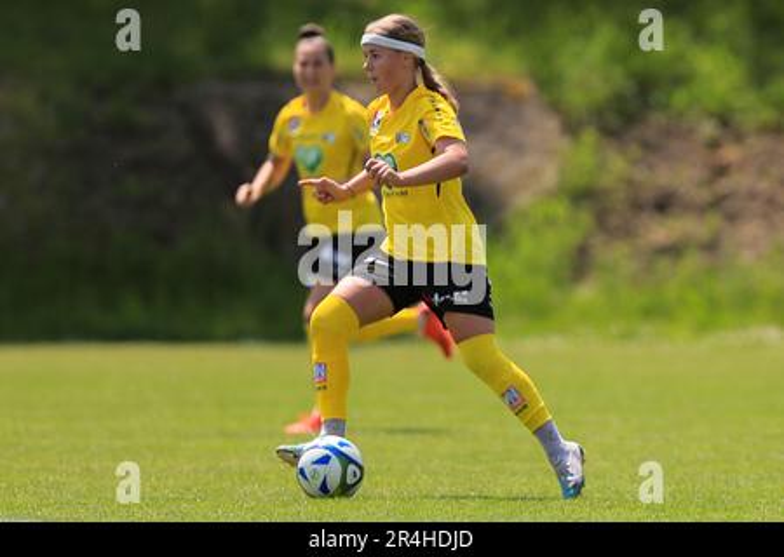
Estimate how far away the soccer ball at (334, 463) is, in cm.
1703.1
